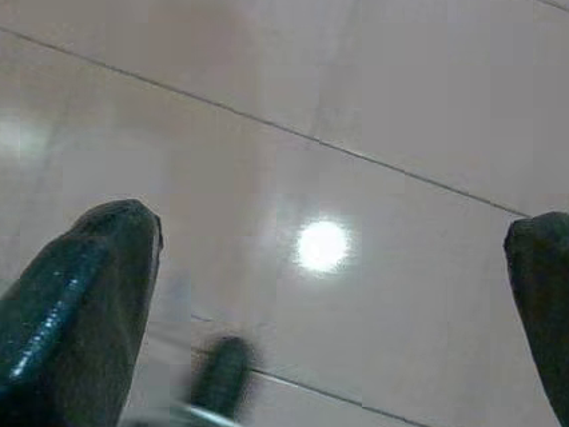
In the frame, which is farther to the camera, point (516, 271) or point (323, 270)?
point (323, 270)

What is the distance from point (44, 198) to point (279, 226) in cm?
28.2

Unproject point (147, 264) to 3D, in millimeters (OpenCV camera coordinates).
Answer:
(-24, 9, 96)

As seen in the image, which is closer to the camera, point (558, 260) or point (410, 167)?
point (558, 260)

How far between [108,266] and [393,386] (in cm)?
64.6

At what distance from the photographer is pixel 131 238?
0.08m

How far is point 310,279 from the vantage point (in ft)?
2.20

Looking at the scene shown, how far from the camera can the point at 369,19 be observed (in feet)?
2.35

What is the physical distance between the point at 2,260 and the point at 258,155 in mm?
327

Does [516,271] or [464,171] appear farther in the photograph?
[464,171]

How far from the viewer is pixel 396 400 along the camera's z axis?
0.67 metres

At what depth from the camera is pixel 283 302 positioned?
664mm

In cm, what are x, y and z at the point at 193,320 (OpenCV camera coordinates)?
(-10.9, 12.8, 64.9)

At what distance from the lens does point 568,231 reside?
3.30 inches

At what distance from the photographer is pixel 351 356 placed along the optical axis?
66.7 cm

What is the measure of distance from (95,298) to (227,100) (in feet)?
2.07

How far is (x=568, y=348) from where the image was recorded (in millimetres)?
82

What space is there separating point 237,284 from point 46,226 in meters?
0.24

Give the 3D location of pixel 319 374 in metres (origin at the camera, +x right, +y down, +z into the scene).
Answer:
(0.042, 0.194, 0.661)

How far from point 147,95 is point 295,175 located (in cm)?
20.8

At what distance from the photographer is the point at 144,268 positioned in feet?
0.31
